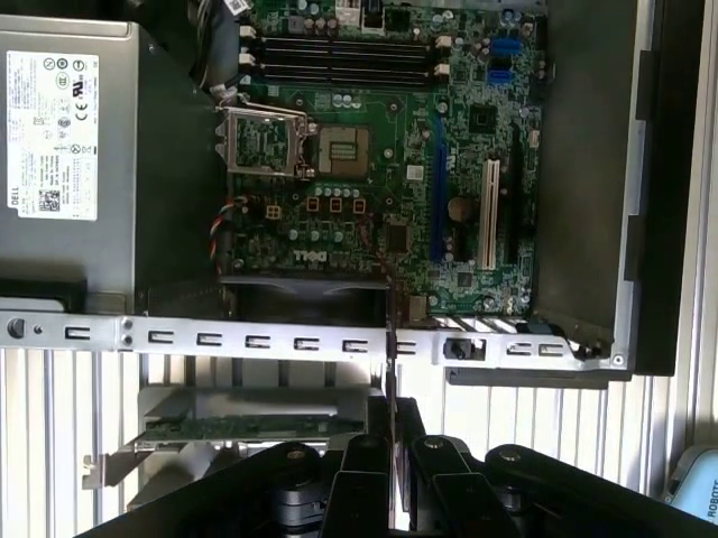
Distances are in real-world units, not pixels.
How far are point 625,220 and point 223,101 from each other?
10.72 inches

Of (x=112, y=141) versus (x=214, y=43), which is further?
(x=214, y=43)

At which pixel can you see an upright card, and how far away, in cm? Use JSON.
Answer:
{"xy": [248, 428], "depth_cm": 31.7}

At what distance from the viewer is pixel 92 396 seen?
37.2cm

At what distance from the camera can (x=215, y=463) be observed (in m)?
0.369

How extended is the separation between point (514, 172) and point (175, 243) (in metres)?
0.259

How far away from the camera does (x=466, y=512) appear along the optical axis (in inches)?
3.20

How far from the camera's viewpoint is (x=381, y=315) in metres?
0.220

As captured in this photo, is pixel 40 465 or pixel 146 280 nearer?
pixel 146 280

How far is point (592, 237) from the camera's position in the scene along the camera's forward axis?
0.908 feet

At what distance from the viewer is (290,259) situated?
35.6cm

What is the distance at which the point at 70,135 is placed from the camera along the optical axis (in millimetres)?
210

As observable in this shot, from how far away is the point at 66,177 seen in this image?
21.1 cm

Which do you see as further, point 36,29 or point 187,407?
point 187,407

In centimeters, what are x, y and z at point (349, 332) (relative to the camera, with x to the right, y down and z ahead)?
(-0.5, 2.7, 20.1)

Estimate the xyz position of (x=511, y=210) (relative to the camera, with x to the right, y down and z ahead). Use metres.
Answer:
(0.122, -0.051, 0.356)

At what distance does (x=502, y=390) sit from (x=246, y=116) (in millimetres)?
305

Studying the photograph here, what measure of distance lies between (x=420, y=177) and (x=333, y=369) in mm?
174
